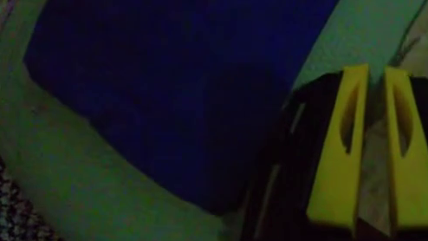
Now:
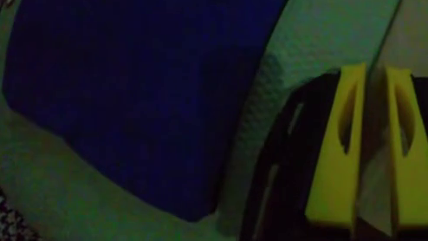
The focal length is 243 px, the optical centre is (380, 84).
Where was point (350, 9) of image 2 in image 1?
[379, 34]
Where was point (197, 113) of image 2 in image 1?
[235, 115]
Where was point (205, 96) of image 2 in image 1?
[245, 100]
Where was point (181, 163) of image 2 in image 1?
[212, 160]
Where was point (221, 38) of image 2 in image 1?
[264, 48]
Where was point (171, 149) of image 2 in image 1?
[205, 146]
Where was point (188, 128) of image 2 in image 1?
[224, 128]
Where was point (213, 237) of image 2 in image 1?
[230, 235]
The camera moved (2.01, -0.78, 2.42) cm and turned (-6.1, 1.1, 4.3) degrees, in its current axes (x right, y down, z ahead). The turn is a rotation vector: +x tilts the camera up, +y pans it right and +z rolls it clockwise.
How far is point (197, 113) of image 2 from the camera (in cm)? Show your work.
In image 1: (235, 115)
Lens distortion: too large to triangulate
Depth ≈ 16.2 cm
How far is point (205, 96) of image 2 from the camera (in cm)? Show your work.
In image 1: (245, 100)
Lens distortion: too large to triangulate
Depth ≈ 16.6 cm
